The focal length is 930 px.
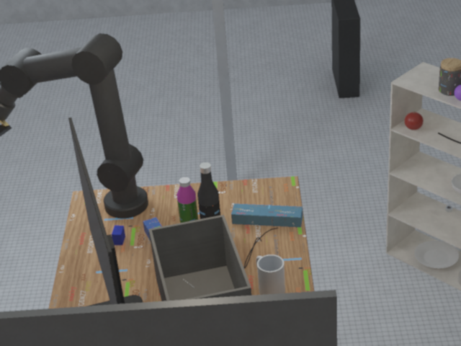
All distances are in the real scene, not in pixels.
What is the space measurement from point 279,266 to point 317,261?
4.613ft

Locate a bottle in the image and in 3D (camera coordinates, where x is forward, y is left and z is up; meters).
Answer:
(207,194), at (2.546, 0.062, -0.058)

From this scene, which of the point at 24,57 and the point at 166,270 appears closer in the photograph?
the point at 166,270

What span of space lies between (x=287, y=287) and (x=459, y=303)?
1.328 metres

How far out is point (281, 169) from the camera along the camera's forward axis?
14.320ft

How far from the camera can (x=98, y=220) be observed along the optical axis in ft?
6.419

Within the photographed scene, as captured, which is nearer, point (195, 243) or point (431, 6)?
point (195, 243)

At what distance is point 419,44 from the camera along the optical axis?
5.319 metres

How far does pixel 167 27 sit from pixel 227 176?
1.857m

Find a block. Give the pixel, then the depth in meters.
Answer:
(118, 235), 2.612 meters

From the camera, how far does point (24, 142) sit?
4.724m

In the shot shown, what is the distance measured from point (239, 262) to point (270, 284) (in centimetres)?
14.7

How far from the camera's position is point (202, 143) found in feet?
15.081

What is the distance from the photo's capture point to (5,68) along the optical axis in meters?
2.639

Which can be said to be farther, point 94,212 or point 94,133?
point 94,133

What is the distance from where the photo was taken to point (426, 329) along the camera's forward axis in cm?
342.7

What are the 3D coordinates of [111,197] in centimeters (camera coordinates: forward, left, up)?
(277.1, 35.6, -7.2)

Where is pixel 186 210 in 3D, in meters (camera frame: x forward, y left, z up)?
(2.630, 0.123, -0.105)

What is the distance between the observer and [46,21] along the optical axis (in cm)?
593.9
